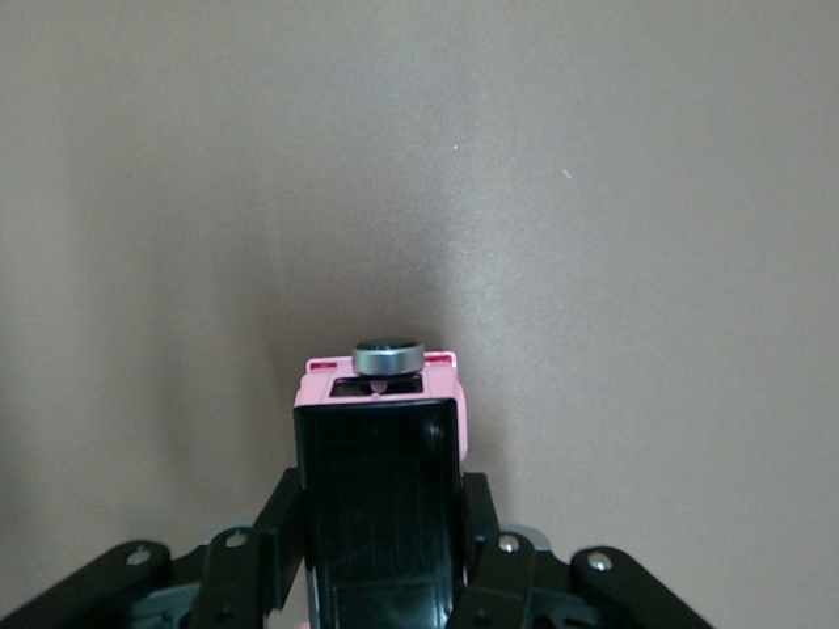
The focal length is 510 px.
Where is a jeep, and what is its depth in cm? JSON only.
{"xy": [379, 454], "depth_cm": 13.3}
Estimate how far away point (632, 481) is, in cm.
19.1
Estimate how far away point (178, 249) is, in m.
0.177
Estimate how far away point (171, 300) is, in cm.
17.7
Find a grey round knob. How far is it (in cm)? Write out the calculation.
Location: (390, 357)
Endpoints: (353, 358), (424, 358)
Size in pixels = 424 − 353 = 71 px
True size ≈ 2.0 cm
Distance from the camera = focal length × true size / size in pixels = 510 × 2.0 / 71 = 14.4 cm
